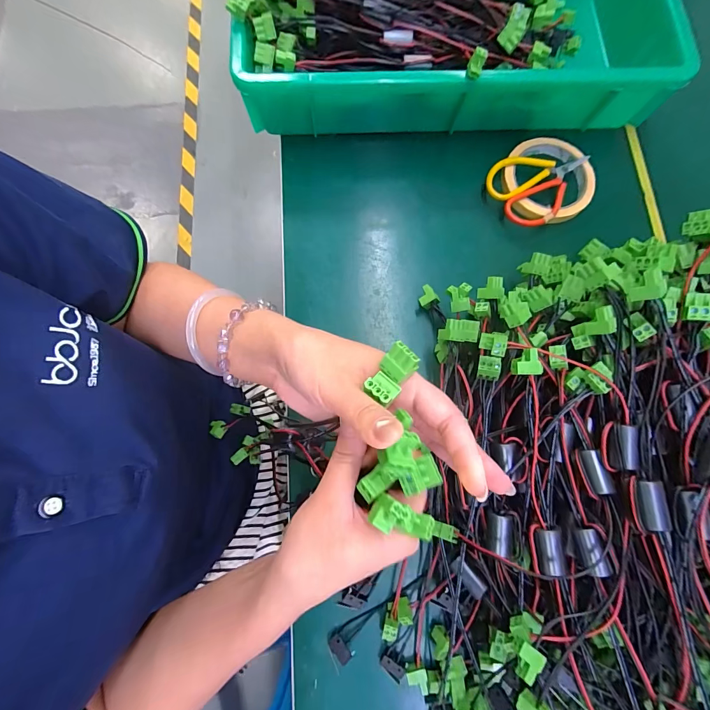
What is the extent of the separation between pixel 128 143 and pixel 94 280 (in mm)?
1559

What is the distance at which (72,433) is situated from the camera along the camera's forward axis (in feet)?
0.646

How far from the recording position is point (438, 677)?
0.276 meters

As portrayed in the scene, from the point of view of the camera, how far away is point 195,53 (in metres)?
1.555

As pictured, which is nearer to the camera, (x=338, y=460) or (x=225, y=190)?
(x=338, y=460)

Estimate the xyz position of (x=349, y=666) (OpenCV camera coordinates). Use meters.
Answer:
(-0.004, 0.250, 0.285)

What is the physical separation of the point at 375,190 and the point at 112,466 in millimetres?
342

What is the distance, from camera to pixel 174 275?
0.294 metres

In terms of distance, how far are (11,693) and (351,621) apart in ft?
0.688

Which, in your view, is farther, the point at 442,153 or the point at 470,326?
the point at 442,153

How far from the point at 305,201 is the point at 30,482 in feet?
1.043

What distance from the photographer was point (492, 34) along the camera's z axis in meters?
0.342

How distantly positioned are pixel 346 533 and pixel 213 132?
5.507 ft

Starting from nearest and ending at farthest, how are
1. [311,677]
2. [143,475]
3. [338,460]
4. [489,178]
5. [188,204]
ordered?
[338,460]
[143,475]
[311,677]
[489,178]
[188,204]

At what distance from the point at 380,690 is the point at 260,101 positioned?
52.0 centimetres

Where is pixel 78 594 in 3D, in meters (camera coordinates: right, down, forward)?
(-0.149, 0.129, 0.192)

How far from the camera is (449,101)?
0.348 meters

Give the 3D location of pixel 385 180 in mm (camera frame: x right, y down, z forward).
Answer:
(33, -190, 385)

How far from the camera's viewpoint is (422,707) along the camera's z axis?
0.280 metres

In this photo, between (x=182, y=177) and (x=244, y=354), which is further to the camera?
(x=182, y=177)

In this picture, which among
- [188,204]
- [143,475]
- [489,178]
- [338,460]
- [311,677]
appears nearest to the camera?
[338,460]

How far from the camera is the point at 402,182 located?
0.385m

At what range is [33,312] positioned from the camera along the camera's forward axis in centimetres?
17.9
